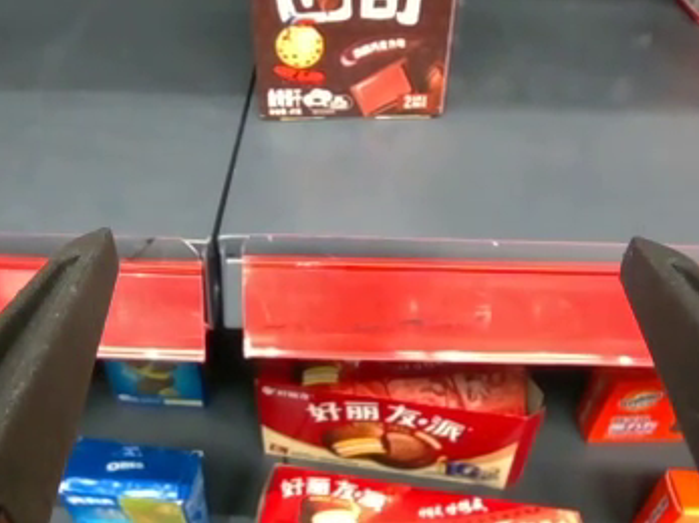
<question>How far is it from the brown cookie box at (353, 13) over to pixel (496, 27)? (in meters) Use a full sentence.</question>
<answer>Pixel (496, 27) lies at a distance from the brown cookie box at (353, 13) of about 0.157 m.</answer>
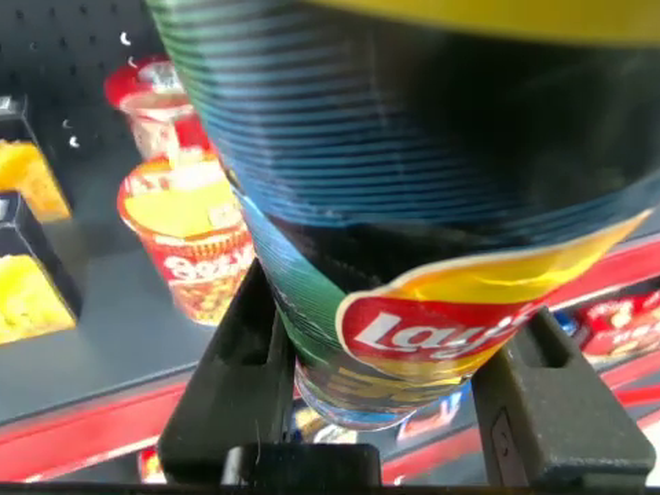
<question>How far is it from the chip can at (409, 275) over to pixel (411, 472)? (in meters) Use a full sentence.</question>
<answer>Pixel (411, 472) lies at a distance from the chip can at (409, 275) of about 0.724 m.</answer>
